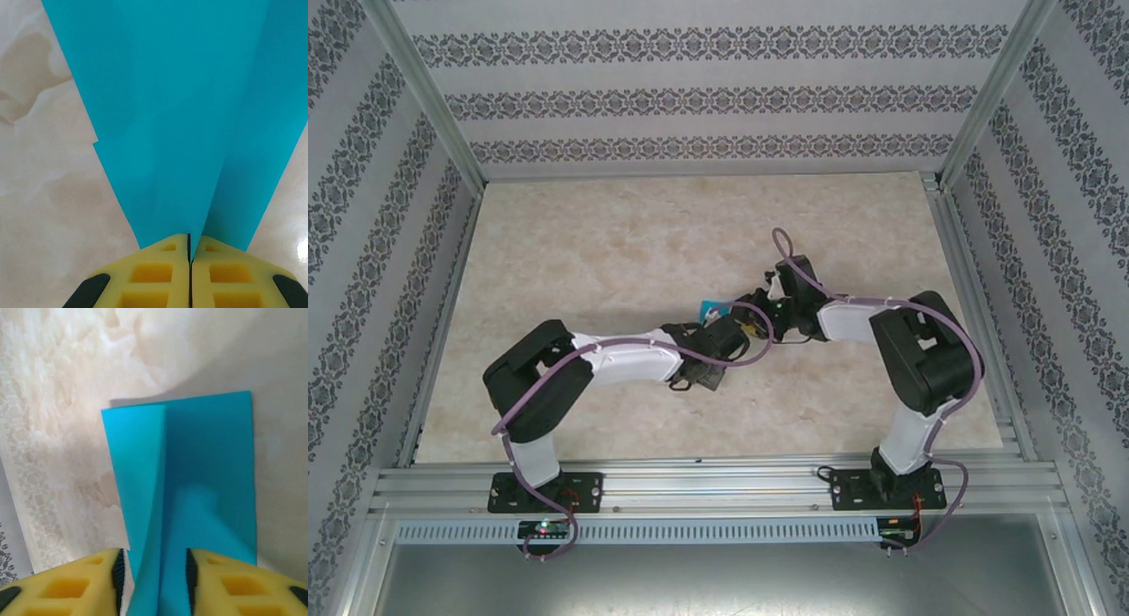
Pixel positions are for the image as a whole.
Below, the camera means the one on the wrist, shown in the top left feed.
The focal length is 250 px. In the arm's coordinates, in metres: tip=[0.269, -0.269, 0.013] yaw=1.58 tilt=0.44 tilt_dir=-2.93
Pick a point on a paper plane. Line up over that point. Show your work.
Paper plane: pixel (200, 115)
Where the gripper would land: (192, 245)
Gap right in the image ≈ 0.002 m
Gap up in the image ≈ 0.049 m
Image right, in the arm's axes = (cos(yaw), sin(yaw)) = (cos(1.58), sin(1.58)) = (-0.009, 1.000)
Image up, in the arm's axes = (-sin(yaw), cos(yaw)) = (-1.000, -0.009)
Move = gap right × image right + gap up × image up = 0.002 × (-0.009, 1.000) + 0.049 × (-1.000, -0.009) = (-0.049, 0.002) m
Goal = tip + move = (0.269, -0.269) + (-0.049, 0.002) = (0.220, -0.267) m
Length of the move = √((-0.049)² + 0.002²) = 0.049 m
Lined up before moving (within 0.02 m)? 0.049 ≥ 0.02, so no
